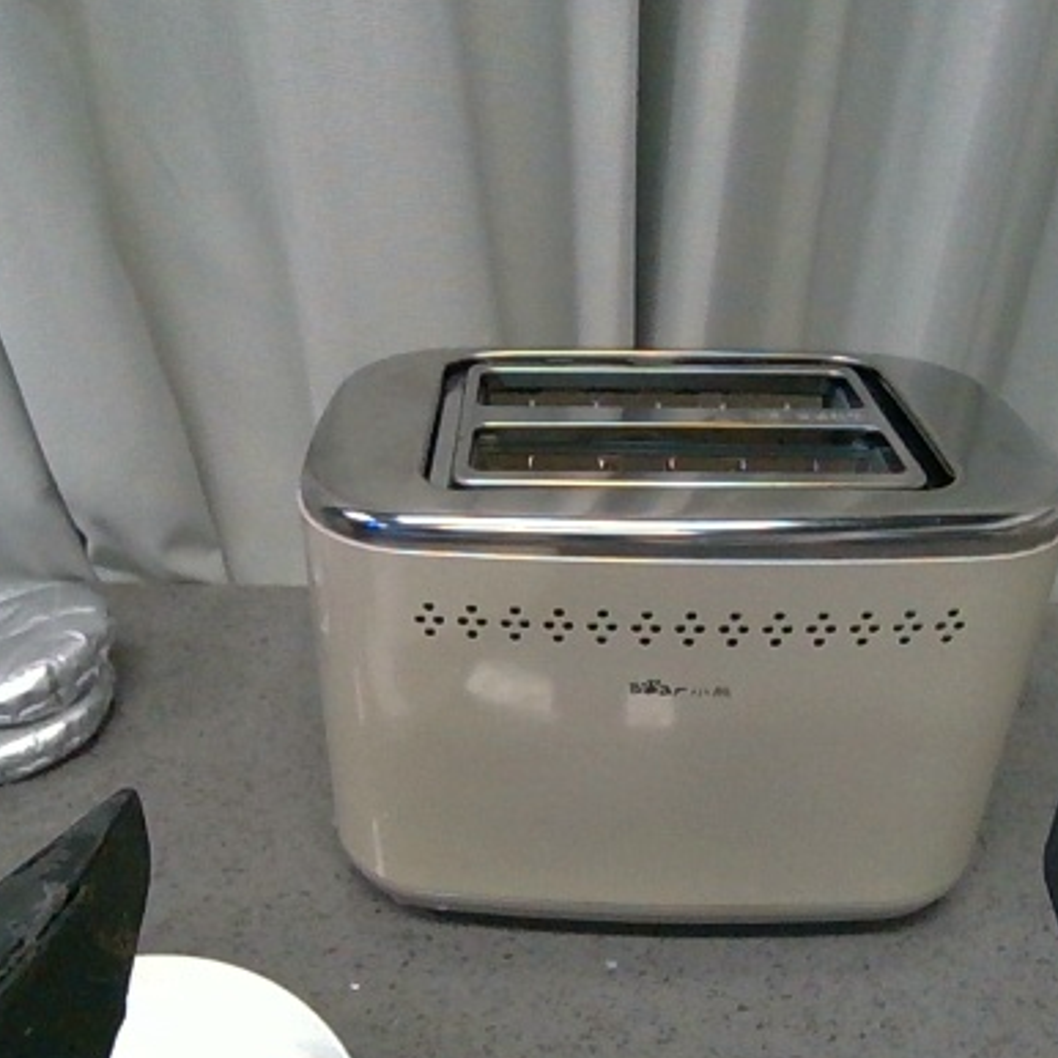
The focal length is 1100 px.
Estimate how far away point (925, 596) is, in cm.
33.0
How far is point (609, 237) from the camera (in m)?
0.533
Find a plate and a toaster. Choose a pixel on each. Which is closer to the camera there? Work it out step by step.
Plate: at (206, 1029), depth ≈ 36.8 cm
Toaster: at (678, 623), depth ≈ 33.3 cm
Comparison: 33.3 < 36.8
Closer to the camera: toaster
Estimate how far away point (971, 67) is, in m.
0.486
